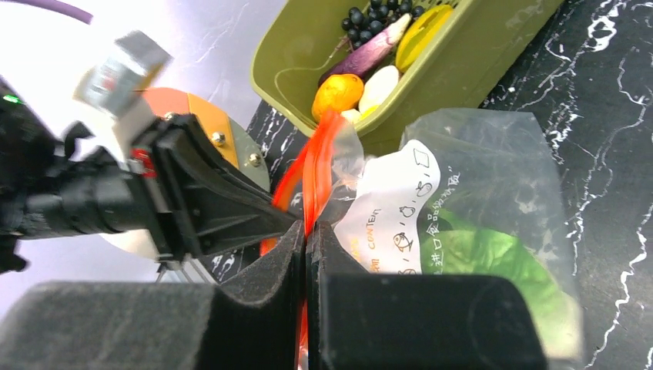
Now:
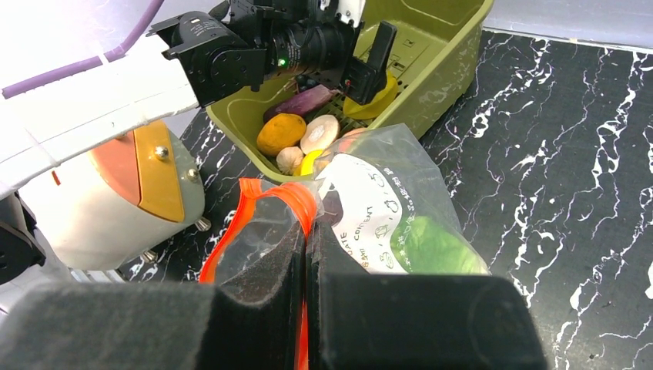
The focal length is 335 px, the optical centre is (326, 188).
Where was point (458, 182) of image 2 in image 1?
[573, 116]
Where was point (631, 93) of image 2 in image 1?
out of view
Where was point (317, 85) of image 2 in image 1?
[373, 38]
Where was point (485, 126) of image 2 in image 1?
[611, 31]
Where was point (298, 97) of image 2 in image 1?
[353, 56]
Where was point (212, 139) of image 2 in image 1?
[276, 124]
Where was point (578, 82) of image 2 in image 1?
out of view
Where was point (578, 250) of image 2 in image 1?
out of view
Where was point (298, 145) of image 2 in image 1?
[356, 107]
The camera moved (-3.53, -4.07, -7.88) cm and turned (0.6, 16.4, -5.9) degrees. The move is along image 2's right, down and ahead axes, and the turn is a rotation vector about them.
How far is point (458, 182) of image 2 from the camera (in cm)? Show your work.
Match in image 1: (573, 116)
Lens distortion: small
Without the rotation = (573, 116) rotated by (-0.6, -16.4, 5.9) degrees = (452, 147)
Shift in y = 147 - 182 = -35 px
Pixels from centre = 147 - 188 = -41 px
Depth = (focal length × move down - pixels from centre × move ahead) / shift = (335 × (-4.07) - (-41) × (-7.88)) / (-35) = (-1363.45 - 323.08) / (-35) = -1686.53 / (-35) = 48.2 cm
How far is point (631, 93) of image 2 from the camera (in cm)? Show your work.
Match in image 1: out of view, so can't triangulate
Depth ≈ 44.9 cm
